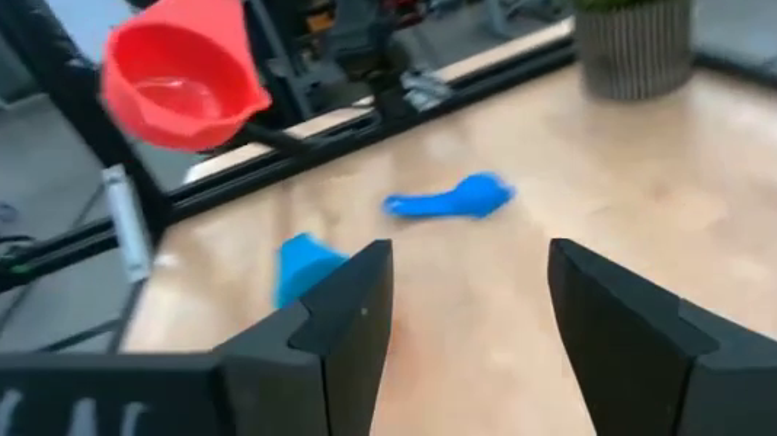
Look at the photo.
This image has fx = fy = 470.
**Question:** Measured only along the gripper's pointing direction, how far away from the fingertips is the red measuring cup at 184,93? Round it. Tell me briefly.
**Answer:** About 0.11 meters.

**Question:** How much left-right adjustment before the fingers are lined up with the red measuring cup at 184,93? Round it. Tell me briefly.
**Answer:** Approximately 0.12 meters to the left.

